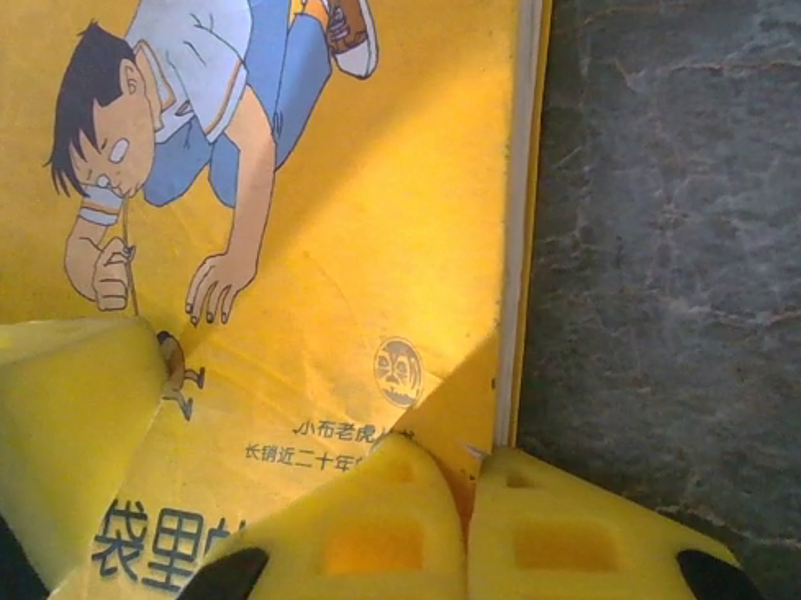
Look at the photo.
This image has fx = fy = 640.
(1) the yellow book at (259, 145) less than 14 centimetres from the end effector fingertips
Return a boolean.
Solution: True
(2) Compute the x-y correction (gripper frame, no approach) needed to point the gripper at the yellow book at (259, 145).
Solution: 3.4 centimetres to the left; 4.1 centimetres up
